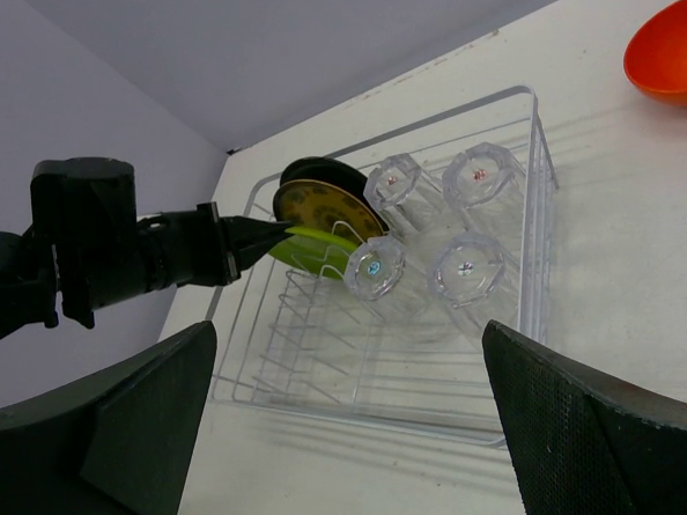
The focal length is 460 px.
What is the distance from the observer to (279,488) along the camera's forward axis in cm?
51.3

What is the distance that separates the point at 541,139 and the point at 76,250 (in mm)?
401

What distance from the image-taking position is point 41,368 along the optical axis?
2.520 ft

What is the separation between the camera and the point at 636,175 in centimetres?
41.1

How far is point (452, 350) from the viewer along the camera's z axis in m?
0.452

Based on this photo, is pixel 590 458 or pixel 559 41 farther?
pixel 559 41

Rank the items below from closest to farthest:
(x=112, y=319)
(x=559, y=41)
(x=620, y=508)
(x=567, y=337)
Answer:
(x=620, y=508)
(x=567, y=337)
(x=559, y=41)
(x=112, y=319)

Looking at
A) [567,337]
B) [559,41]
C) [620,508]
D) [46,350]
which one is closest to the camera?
[620,508]

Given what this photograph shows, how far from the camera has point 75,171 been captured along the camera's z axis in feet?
1.090

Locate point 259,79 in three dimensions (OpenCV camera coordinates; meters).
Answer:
(-0.162, -0.343, 0.877)

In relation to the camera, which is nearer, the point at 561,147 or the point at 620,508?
the point at 620,508

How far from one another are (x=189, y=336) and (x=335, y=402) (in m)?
0.419

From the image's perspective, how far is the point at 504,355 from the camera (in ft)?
0.413

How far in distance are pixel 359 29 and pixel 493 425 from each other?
630 millimetres

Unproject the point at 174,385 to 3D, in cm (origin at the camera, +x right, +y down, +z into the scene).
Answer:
(-4.2, 3.2, 11.4)

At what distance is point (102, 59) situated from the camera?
35.84 inches

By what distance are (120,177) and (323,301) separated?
32.5 cm

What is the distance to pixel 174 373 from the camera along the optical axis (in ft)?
0.373

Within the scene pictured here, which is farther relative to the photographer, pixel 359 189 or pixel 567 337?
pixel 359 189

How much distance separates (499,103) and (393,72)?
0.263 m

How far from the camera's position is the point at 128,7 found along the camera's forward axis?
79.0 centimetres

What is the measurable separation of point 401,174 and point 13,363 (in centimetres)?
70.9

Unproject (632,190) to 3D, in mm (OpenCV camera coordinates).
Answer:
(264, -61, 408)
